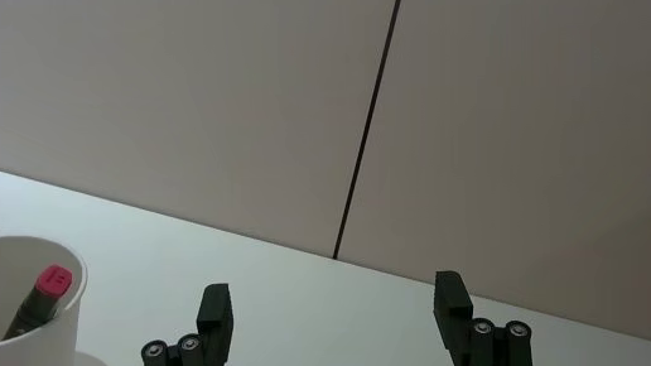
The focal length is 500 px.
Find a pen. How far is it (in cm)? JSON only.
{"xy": [39, 307], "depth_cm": 23.5}
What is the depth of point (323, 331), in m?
0.44
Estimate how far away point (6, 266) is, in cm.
30.3
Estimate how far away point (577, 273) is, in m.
0.49
